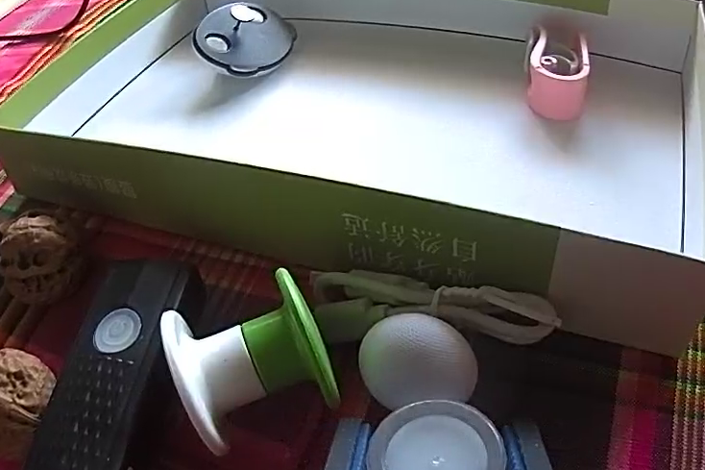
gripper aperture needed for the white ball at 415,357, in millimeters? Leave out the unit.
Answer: 24
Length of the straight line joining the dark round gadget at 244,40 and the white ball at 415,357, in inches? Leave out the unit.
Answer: 7
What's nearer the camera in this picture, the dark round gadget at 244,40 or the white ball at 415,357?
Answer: white ball
